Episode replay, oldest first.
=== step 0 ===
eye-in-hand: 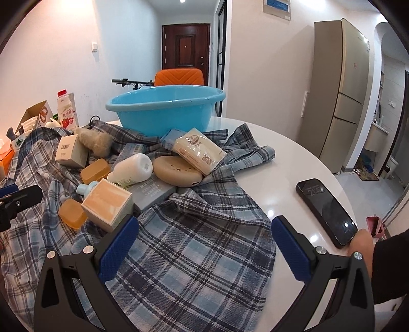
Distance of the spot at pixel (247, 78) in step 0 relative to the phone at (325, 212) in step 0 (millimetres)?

1512 mm

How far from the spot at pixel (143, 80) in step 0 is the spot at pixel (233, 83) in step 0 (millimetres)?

1721 mm

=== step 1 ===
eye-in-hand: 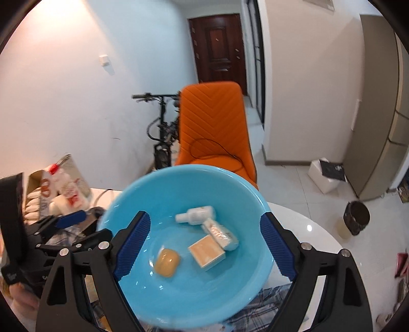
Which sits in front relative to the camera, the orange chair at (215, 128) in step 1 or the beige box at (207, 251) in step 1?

the beige box

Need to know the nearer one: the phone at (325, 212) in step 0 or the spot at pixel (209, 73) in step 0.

the phone at (325, 212) in step 0

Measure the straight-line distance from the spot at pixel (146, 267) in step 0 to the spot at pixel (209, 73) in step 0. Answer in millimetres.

4193 mm

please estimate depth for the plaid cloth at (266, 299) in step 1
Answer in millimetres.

187 mm

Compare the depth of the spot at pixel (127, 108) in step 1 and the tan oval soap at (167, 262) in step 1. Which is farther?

the spot at pixel (127, 108) in step 1

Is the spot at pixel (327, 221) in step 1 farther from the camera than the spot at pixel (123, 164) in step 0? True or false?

true

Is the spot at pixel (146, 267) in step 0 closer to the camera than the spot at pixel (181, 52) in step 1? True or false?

true

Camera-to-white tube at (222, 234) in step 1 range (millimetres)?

278 mm

